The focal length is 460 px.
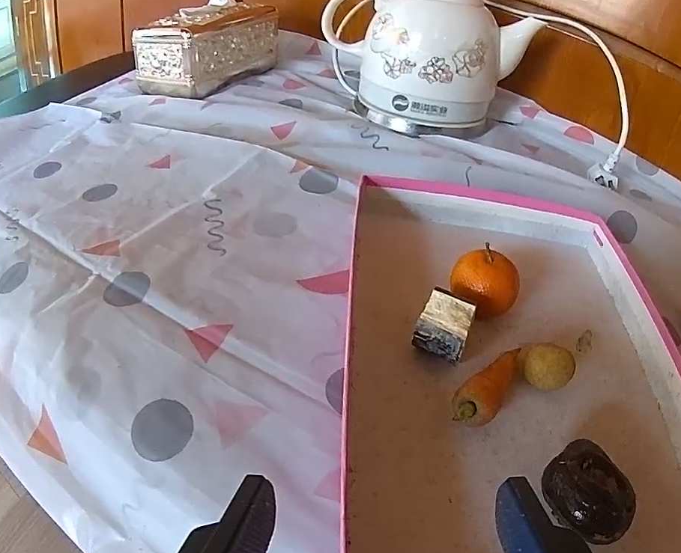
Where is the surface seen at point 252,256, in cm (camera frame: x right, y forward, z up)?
(-5.6, 29.0, 1.4)

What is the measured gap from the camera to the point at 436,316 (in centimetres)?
21.5

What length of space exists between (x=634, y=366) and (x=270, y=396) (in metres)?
0.22

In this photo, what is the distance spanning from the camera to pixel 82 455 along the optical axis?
7.47 inches

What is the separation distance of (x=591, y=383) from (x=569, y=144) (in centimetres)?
37.4

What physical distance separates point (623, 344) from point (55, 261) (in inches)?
15.04

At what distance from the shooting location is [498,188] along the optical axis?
372mm

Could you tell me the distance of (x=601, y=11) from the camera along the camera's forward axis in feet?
1.37

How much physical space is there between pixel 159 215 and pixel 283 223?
0.09 m

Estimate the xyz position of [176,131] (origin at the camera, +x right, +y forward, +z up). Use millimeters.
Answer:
(-165, 429, 151)

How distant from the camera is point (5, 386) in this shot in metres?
0.22

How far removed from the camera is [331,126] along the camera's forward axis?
43.9 centimetres

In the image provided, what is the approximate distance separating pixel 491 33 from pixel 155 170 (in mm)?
348

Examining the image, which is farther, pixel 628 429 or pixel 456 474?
pixel 628 429

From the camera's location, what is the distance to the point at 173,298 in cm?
25.4

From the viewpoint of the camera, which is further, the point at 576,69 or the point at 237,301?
the point at 576,69

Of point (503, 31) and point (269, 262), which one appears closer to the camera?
point (269, 262)

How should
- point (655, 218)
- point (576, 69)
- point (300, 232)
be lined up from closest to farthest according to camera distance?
point (300, 232), point (655, 218), point (576, 69)

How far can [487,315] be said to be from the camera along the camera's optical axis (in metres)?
0.25

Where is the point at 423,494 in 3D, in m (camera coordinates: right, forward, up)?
(0.034, 0.173, -0.090)

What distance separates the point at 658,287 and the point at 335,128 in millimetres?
325

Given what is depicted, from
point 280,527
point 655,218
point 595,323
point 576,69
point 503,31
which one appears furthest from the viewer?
point 576,69

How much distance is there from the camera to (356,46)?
1.541 feet
